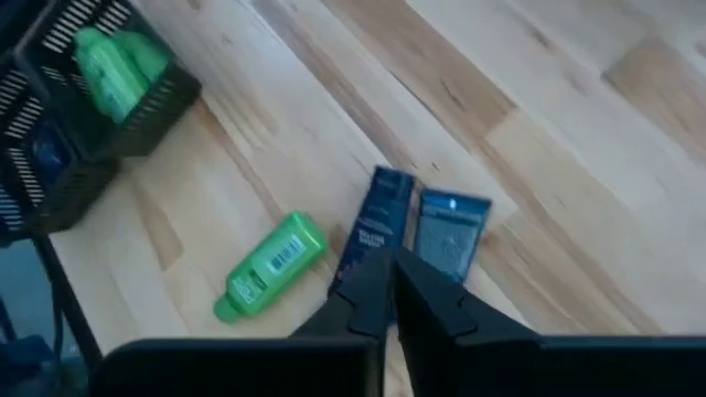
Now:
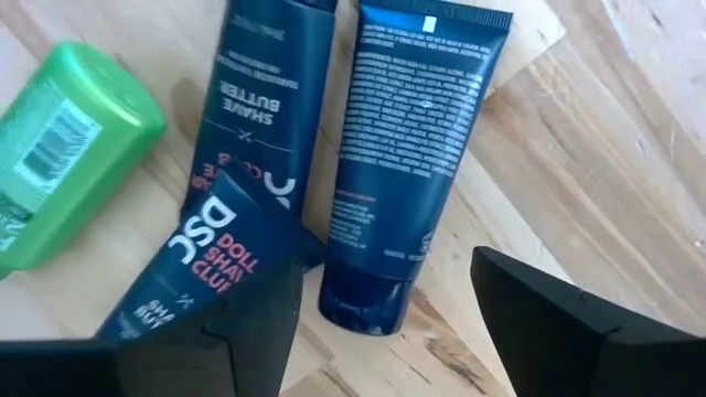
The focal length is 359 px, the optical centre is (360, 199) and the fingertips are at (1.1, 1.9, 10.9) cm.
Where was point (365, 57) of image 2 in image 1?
[423, 219]
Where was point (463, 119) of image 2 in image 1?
[470, 247]
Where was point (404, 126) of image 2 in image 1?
[441, 250]
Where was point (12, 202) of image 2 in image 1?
[260, 279]
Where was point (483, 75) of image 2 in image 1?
[478, 227]
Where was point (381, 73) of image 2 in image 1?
[430, 226]
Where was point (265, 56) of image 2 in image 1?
[379, 219]
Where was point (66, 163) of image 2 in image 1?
[287, 263]
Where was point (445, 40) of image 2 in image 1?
[459, 211]
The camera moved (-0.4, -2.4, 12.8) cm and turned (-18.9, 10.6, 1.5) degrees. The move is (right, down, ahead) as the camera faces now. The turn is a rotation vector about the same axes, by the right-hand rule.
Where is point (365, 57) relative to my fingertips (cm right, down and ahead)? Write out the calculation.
Match in image 1: (423, 219)
Lens distortion: small
With the camera's turn undone = (423, 219) rotated by (18.9, -10.6, -1.5) degrees = (355, 97)
Shift in y = 97 − 57 = 40 px
Pixels from centre = 97 − 199 = -102 px
Depth = (focal length × move down − pixels from centre × move ahead) / shift = (359 × (-2.4) − (-102) × 12.8) / 40 = (-861.6 − (-1305.6)) / 40 = 444 / 40 = 11.1 cm
Right of the camera = (x − centre x) × depth / focal length = (365 − 360) × 11.1 / 359 = 0.2 cm
Down from the camera = (y − centre y) × depth / focal length = (57 − 199) × 11.1 / 359 = -4.4 cm
From the fingertips = (right, down, depth) − fingertips = (0.2, -4.4, 11.1) − (1.1, 1.9, 10.9) = (-0.9, -6.3, 0.2) cm
Between the fingers? no
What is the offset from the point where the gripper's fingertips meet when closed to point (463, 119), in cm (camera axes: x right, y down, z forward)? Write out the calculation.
Match in image 1: (470, 247)
Lens distortion: small
With the camera's turn undone = (470, 247) rotated by (18.9, -10.6, -1.5) degrees = (400, 125)
Shift in x = 400 − 463 = -63 px
Pixels from centre = 400 − 360 = 40 px
Depth = (focal length × move right − pixels from centre × move ahead) / shift = (359 × (-0.4) − 40 × 12.8) / (-63) = (-143.6 − 512) / (-63) = -655.6 / (-63) = 10.4 cm
Right of the camera = (x − centre x) × depth / focal length = (463 − 360) × 10.4 / 359 = 3.0 cm
Down from the camera = (y − centre y) × depth / focal length = (119 − 199) × 10.4 / 359 = -2.3 cm
From the fingertips = (right, down, depth) − fingertips = (3.0, -2.3, 10.4) − (1.1, 1.9, 10.9) = (1.9, -4.2, -0.5) cm
Between the fingers? no
